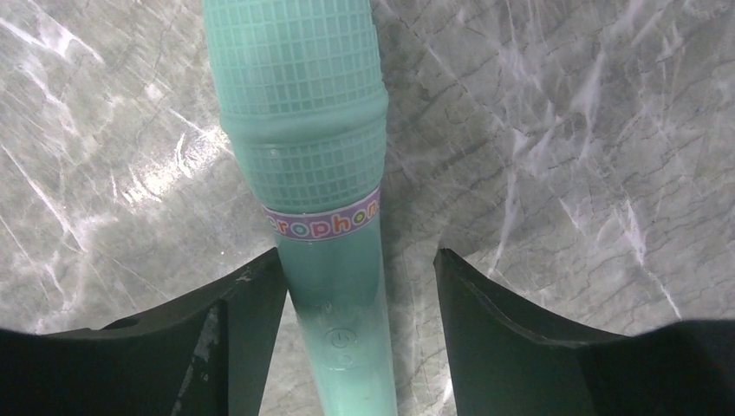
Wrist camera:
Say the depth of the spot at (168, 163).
0.136m.
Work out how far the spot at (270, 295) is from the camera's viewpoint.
0.126m.
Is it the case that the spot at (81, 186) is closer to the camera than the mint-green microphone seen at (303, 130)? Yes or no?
No.
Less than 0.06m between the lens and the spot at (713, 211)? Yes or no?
No.
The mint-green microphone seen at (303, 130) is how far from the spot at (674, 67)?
0.121m.
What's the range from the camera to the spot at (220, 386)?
0.087m.
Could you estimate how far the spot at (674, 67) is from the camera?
0.120m.
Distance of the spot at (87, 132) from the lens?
0.131m.
